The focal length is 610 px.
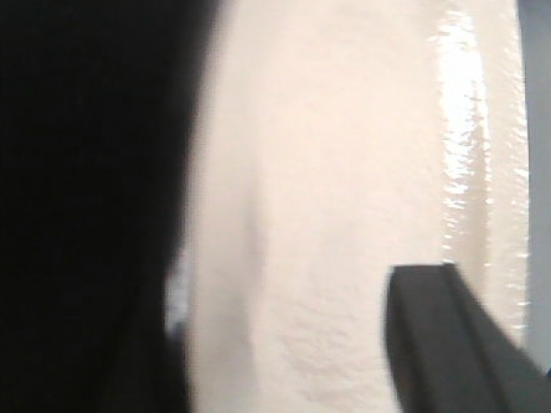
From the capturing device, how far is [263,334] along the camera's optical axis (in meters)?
0.140

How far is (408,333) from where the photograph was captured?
0.085 m

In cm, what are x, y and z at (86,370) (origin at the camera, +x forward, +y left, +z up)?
(10.8, 3.1, -2.7)

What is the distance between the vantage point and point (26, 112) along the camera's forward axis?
0.096 meters

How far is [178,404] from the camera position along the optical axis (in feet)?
0.318

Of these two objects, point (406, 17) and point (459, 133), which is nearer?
point (406, 17)

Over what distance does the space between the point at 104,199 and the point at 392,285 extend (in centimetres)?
5.1

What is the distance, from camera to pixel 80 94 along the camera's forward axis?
10.3cm

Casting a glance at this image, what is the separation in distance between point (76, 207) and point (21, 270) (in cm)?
1.3

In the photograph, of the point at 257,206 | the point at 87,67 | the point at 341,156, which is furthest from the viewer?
the point at 341,156

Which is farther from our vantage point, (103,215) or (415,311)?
(103,215)

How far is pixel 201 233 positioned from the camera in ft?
0.358

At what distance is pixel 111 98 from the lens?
107 millimetres

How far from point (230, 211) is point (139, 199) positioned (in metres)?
0.018

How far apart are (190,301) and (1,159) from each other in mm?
36

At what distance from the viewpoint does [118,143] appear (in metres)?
0.109

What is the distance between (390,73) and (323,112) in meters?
0.043

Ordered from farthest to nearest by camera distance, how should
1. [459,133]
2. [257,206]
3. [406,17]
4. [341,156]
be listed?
[459,133] → [406,17] → [341,156] → [257,206]

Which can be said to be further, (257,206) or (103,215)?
(257,206)

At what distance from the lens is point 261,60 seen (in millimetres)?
133

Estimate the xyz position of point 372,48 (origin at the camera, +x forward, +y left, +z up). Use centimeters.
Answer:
(17.8, -2.9, 4.7)

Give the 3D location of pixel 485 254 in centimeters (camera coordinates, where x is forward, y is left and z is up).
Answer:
(25.2, -8.6, -2.0)

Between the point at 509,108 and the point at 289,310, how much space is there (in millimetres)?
151
